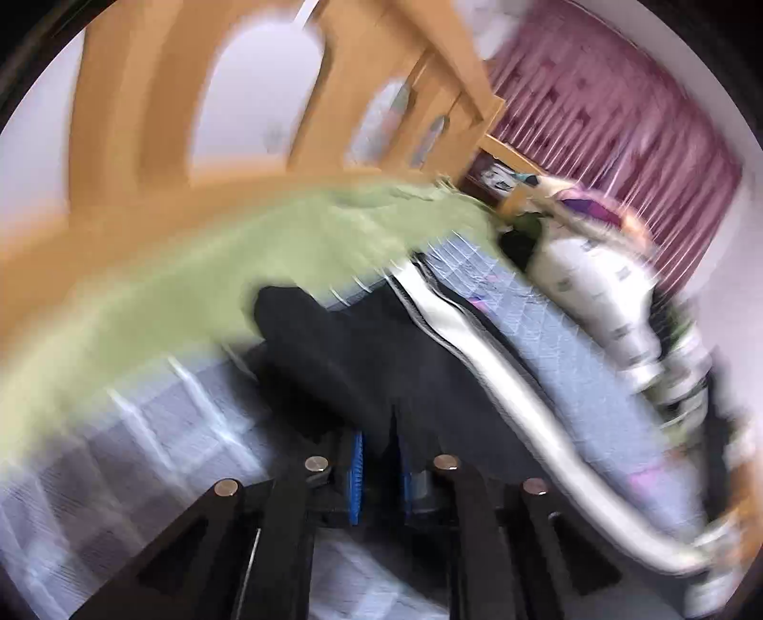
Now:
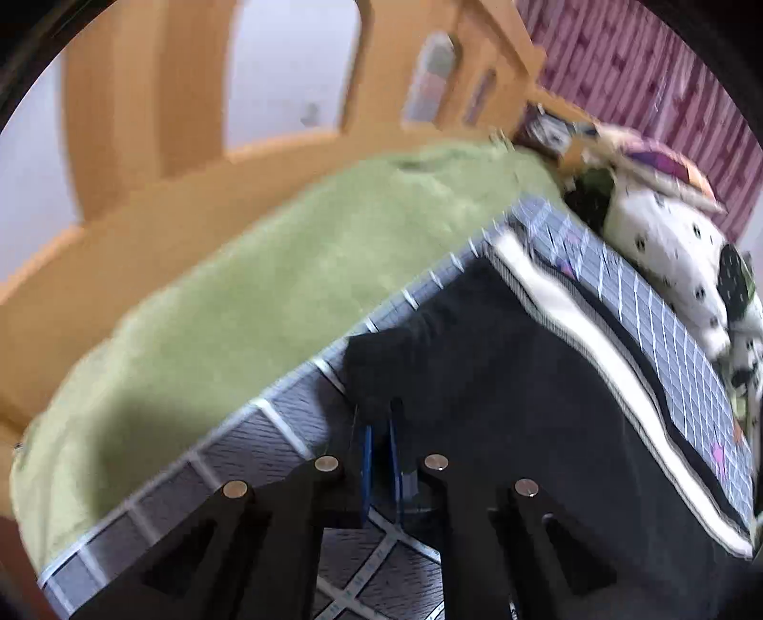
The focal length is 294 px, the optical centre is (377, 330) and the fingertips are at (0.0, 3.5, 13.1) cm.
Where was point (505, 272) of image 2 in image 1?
[402, 296]
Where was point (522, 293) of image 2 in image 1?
[416, 314]
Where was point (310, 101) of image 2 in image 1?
[275, 126]
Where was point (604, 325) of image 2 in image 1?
[501, 350]
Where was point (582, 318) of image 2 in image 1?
[477, 341]
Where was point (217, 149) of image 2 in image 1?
[182, 171]
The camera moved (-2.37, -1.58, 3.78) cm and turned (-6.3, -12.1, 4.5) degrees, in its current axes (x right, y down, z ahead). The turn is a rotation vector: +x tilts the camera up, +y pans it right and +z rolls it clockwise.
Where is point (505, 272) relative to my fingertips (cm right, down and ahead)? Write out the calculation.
In image 1: (402, 296)
Lens distortion: too large to triangulate
Depth ≈ 20.6 cm
Right of the camera ≈ 9.8 cm
Down from the camera ≈ -4.5 cm
Offset = (right, down, depth) − fingertips = (9.8, -4.5, 20.6) − (0.0, 3.5, 13.1) = (9.8, -8.0, 7.5) cm
Would closing now pinch that exact spot? no
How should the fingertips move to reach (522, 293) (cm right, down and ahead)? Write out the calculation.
In image 1: (416, 314)
Lens distortion: too large to triangulate
Depth ≈ 19.7 cm
Right of the camera ≈ 10.7 cm
Down from the camera ≈ -2.8 cm
Offset = (right, down, depth) − fingertips = (10.7, -2.8, 19.7) − (0.0, 3.5, 13.1) = (10.7, -6.3, 6.6) cm
Would closing now pinch that exact spot? no
